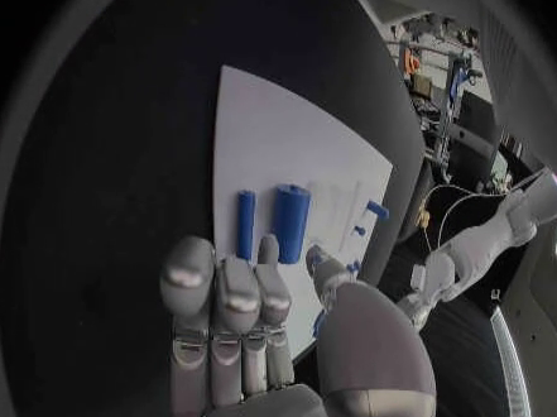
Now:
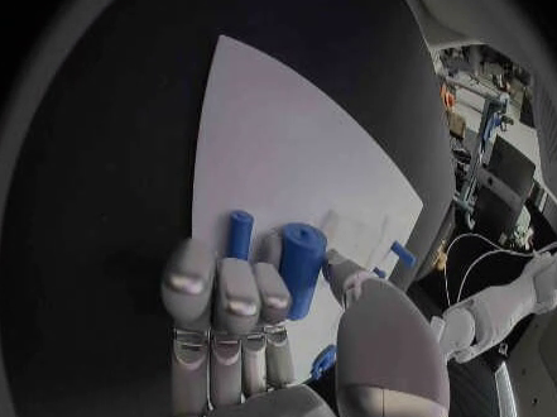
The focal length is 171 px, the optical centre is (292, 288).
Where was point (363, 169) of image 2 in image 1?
[333, 146]
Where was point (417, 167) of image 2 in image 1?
[382, 135]
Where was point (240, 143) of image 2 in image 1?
[244, 143]
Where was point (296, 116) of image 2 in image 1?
[280, 117]
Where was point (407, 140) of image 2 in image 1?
[369, 115]
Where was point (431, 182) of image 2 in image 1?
[398, 145]
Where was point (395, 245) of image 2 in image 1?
[371, 204]
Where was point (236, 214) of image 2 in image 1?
[244, 191]
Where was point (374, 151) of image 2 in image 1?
[341, 130]
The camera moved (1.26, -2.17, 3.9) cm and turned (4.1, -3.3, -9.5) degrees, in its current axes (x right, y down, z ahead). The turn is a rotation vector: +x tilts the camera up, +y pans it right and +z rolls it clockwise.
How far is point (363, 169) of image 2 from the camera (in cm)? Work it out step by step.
Match in image 1: (333, 146)
Lens distortion: too large to triangulate
Estimated depth ≈ 13.4 cm
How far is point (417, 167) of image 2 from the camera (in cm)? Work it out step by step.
Match in image 1: (382, 135)
Lens distortion: too large to triangulate
Estimated depth ≈ 19.3 cm
